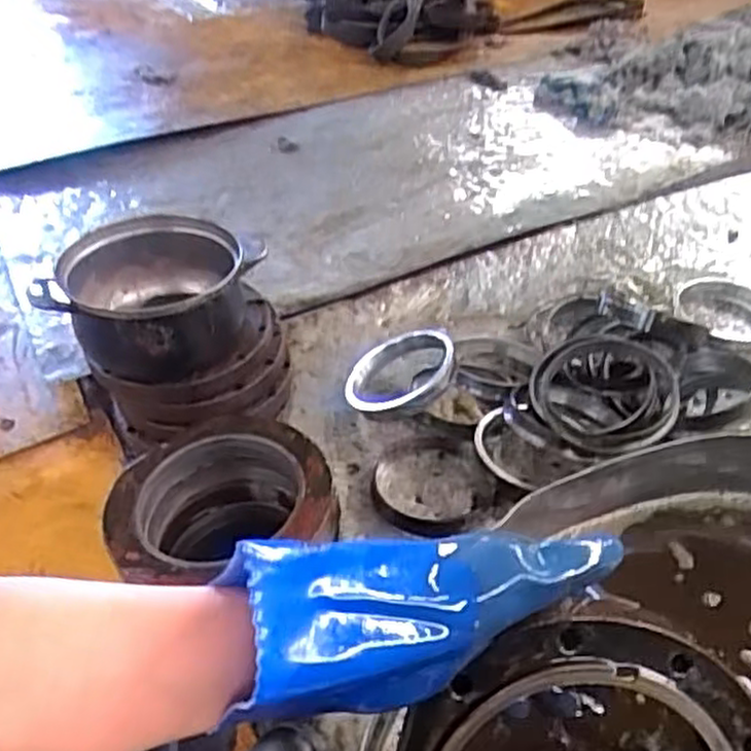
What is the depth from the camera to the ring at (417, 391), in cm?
116.5
